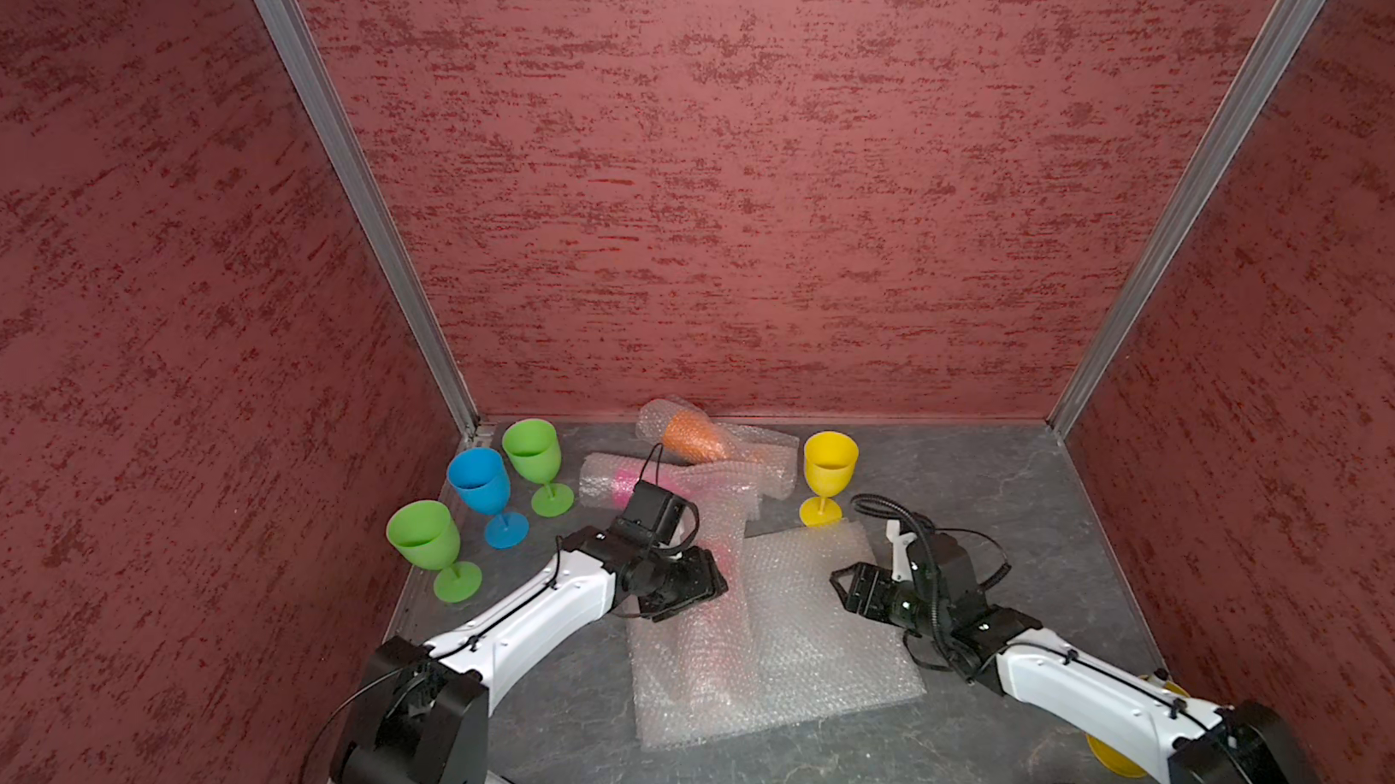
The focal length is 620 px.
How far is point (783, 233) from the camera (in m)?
0.943
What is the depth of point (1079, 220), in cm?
94.2
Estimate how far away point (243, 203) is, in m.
0.702
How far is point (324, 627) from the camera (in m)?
0.846
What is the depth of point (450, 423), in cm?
121.4
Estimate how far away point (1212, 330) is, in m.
0.881
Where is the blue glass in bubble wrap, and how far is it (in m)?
(481, 475), 0.974 m
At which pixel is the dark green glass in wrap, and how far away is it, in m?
(533, 446), 1.028 m
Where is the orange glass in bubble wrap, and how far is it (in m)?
(678, 427), 1.110 m
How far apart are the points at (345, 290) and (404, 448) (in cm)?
26.9
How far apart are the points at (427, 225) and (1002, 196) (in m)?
0.869
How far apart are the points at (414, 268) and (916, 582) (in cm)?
91.7
